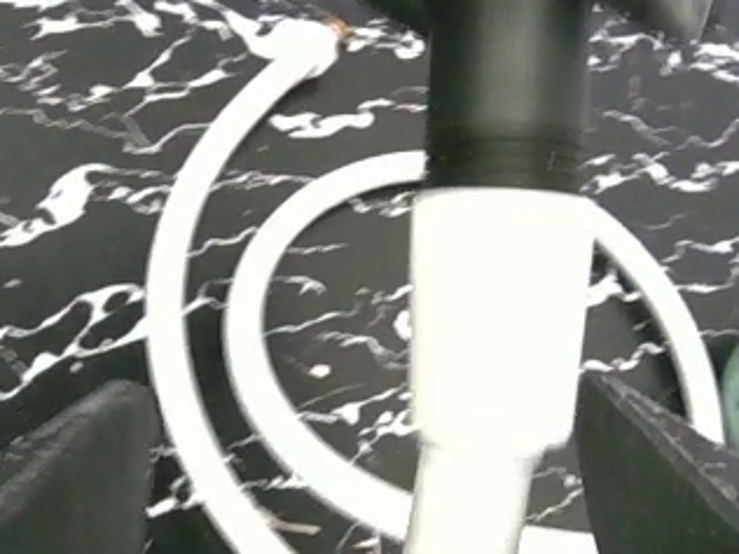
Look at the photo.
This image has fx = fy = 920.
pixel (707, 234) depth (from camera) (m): 0.517
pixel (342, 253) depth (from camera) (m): 0.406
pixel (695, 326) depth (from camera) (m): 0.479
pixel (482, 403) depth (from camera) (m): 0.108
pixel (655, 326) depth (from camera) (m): 0.466
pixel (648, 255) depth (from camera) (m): 0.488
